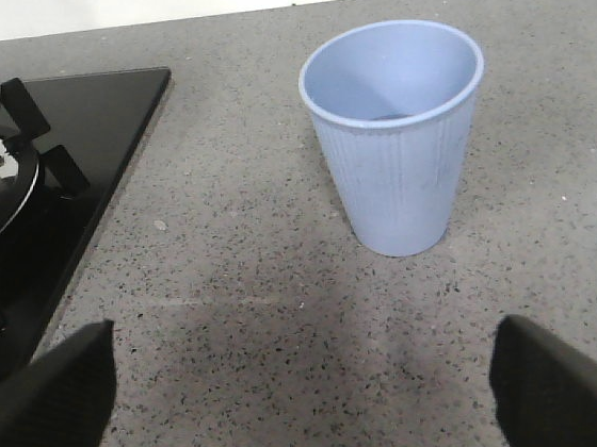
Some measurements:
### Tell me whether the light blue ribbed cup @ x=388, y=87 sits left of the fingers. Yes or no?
no

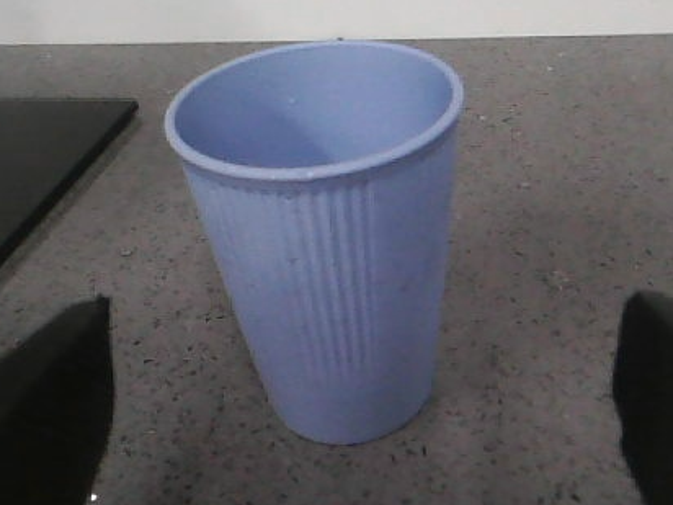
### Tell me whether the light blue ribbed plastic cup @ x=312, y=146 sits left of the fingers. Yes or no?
yes

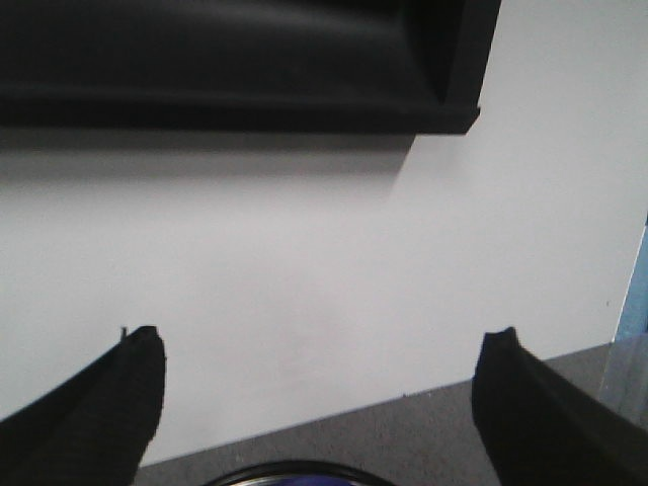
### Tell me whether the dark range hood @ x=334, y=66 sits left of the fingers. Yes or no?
no

